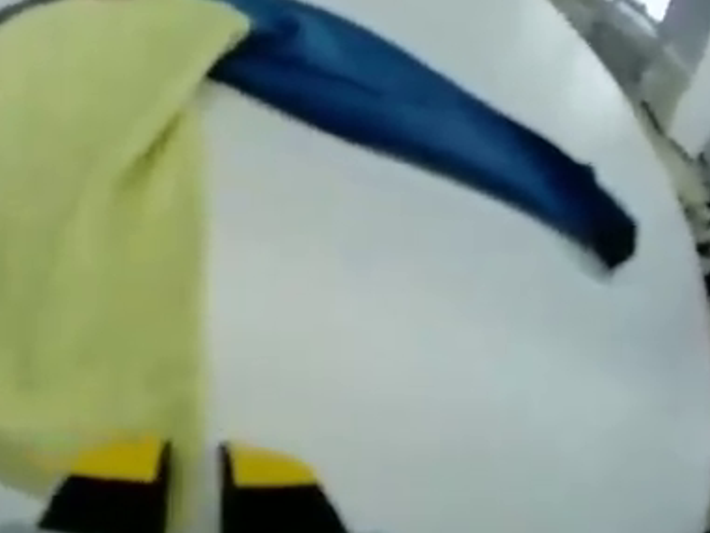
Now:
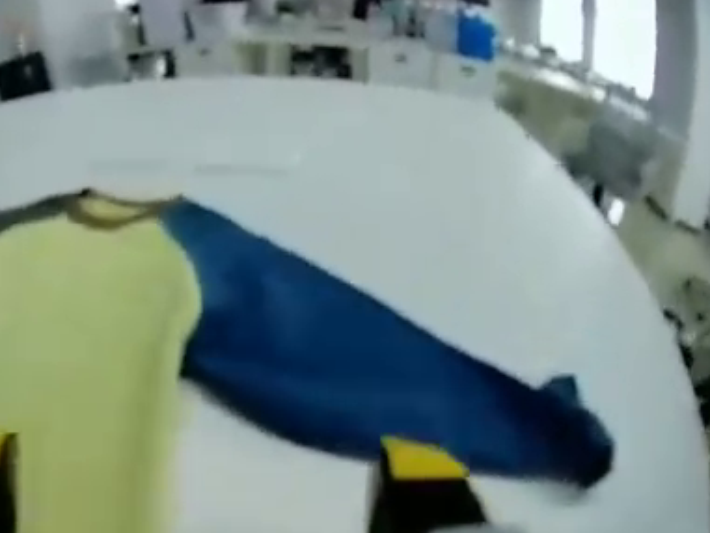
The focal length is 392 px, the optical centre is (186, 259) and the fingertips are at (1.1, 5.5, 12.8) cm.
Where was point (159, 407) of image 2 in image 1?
[195, 108]
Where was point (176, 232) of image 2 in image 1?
out of view
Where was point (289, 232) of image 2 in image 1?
out of view
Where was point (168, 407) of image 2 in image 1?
[204, 104]
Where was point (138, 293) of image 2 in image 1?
[167, 32]
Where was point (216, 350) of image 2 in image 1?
[257, 61]
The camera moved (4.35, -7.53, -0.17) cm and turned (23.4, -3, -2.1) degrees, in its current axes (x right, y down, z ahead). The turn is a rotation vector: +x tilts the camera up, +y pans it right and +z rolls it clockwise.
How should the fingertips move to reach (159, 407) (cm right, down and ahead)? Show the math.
In image 1: (195, 108)
Lens distortion: too large to triangulate
Estimated depth ~ 21.0 cm
Right of the camera ~ -1.5 cm
Down from the camera ~ 8.4 cm
Offset = (right, down, depth) - fingertips = (-1.5, 8.4, 21.0) - (1.1, 5.5, 12.8) = (-2.6, 2.9, 8.2) cm
Between the fingers? no
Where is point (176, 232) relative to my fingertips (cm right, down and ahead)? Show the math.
In image 1: out of view, so can't triangulate
Estimated depth ~ 35.4 cm
Right of the camera = (x - centre x) * depth / focal length = (176 - 186) * 35.4 / 392 = -0.9 cm
Down from the camera = (y - centre y) * depth / focal length = (232 - 259) * 35.4 / 392 = -2.4 cm
Offset = (right, down, depth) - fingertips = (-0.9, -2.4, 35.4) - (1.1, 5.5, 12.8) = (-2.0, -7.9, 22.6) cm
Between the fingers? no
